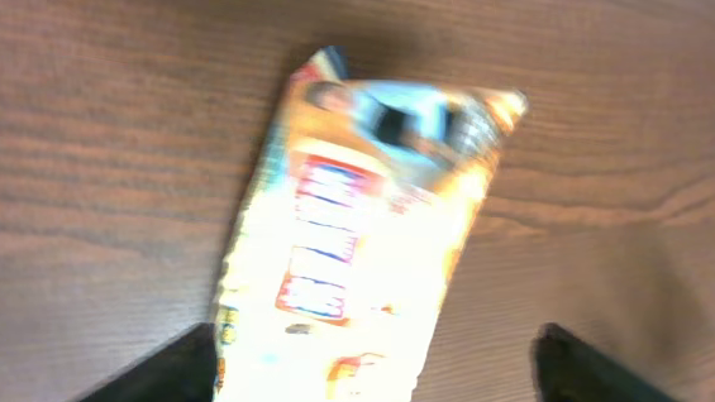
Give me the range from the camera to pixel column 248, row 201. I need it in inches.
9.7 in
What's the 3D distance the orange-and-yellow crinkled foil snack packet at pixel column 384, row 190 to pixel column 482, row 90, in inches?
6.3 in
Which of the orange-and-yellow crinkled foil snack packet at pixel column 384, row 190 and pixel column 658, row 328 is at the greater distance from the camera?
pixel column 658, row 328
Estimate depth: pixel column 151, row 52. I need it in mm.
224 mm
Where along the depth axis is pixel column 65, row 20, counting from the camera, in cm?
21.0 cm
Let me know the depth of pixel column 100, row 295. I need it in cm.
22.2 cm
